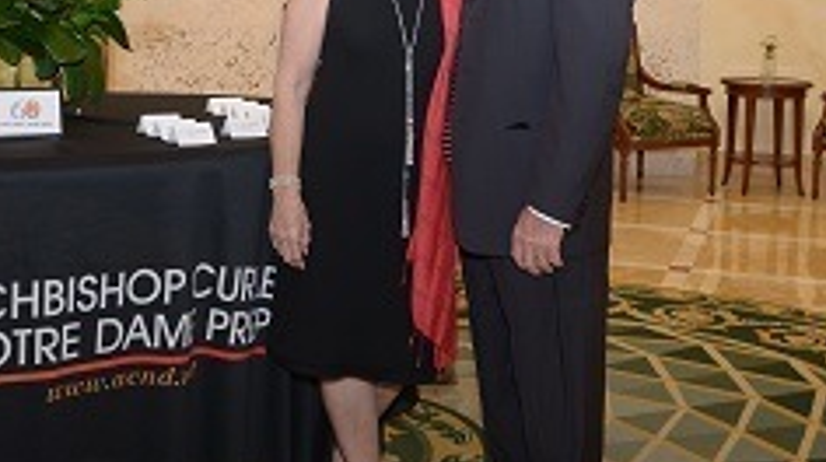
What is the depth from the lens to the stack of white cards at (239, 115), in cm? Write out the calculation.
Edge pixels: (207, 111), (270, 111)
Real span across the view: about 15.8 cm
Span in the image = 270 - 207 = 63 px
Focal length: about 1400 px
Distance from the camera = focal length * real span / span in the image = 1400 * 15.8 / 63 = 351.1 cm
